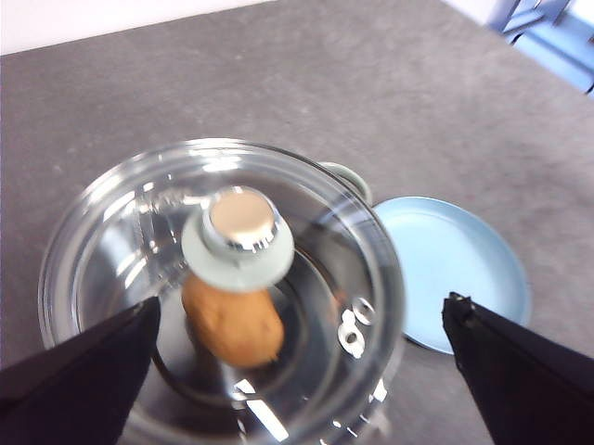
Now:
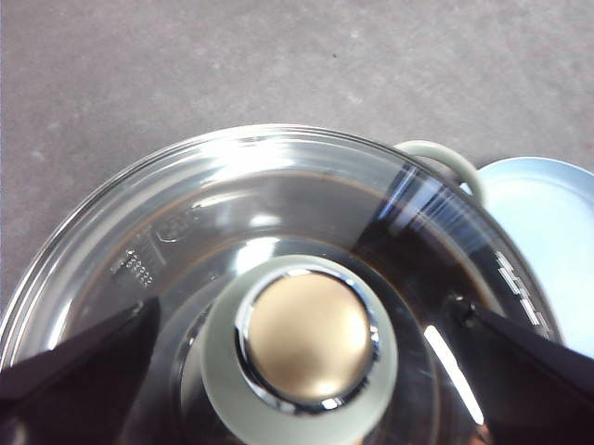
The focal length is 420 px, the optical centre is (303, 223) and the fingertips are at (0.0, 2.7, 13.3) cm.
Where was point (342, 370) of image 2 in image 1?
[258, 228]
